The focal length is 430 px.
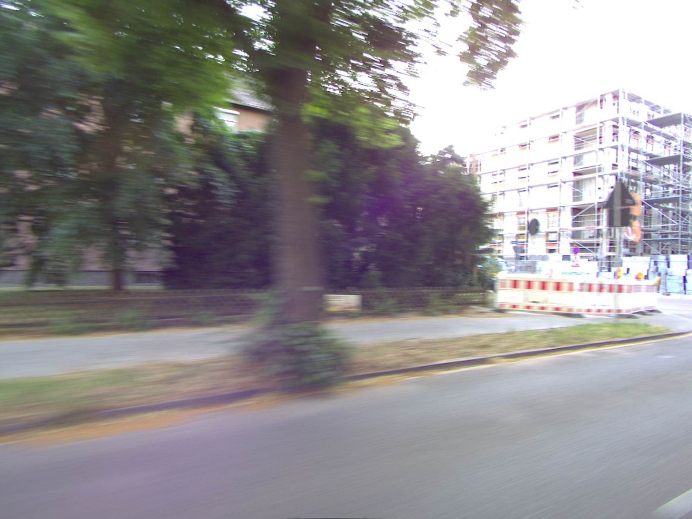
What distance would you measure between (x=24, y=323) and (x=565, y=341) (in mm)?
9853

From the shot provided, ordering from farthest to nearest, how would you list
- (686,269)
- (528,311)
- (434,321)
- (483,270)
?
(686,269) > (483,270) > (528,311) > (434,321)

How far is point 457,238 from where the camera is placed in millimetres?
15305

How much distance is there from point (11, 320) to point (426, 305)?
9.29 m

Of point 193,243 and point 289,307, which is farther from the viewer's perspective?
point 193,243

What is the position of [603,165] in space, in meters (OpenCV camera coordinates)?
(20.50, -7.16, 34.51)

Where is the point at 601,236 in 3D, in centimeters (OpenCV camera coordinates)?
(2031, -177, 3444)

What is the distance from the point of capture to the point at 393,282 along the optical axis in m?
13.4

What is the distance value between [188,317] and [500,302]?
9.20 metres

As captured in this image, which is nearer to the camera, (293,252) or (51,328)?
(293,252)

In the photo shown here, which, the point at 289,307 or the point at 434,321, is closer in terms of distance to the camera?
the point at 289,307

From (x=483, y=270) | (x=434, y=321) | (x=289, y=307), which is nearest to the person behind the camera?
(x=289, y=307)

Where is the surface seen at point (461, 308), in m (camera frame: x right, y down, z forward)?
(3.33, 1.35, 12.43)

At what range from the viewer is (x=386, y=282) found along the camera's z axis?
1377 cm

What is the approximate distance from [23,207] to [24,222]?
2.04 meters

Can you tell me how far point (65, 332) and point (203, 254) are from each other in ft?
16.3

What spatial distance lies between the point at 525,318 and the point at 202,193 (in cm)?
954

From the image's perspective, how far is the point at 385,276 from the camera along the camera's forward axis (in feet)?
41.9

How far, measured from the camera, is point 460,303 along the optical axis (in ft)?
41.8

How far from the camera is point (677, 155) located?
34010mm

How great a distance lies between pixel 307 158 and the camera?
228 inches

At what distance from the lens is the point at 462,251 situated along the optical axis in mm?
14683

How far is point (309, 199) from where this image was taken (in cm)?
579
